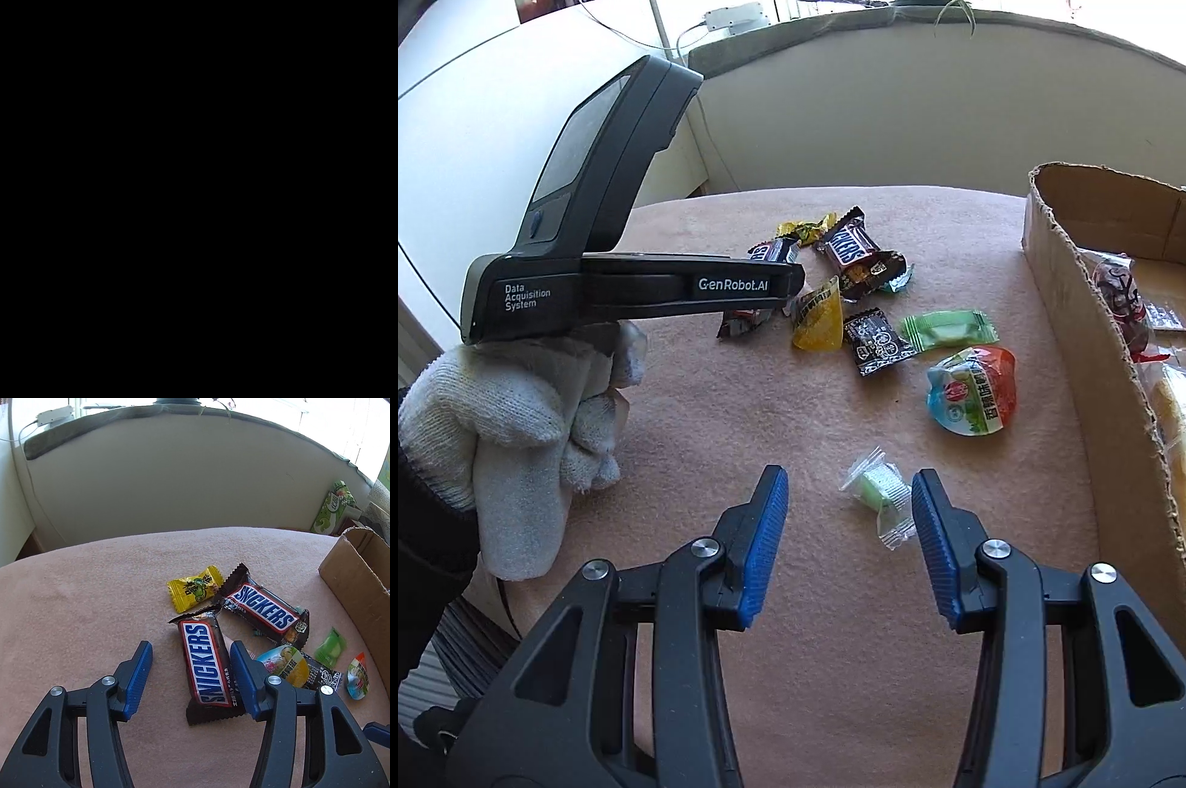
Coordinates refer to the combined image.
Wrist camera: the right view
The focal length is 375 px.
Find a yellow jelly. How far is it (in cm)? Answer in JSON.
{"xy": [819, 317], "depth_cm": 18.6}
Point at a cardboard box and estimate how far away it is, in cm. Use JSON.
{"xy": [1086, 315], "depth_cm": 11.6}
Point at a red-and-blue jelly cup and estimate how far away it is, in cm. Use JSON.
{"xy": [974, 389], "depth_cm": 14.7}
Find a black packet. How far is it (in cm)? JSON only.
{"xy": [876, 341], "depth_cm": 17.5}
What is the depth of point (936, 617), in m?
0.11
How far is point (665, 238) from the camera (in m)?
0.30
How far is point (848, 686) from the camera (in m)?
0.10
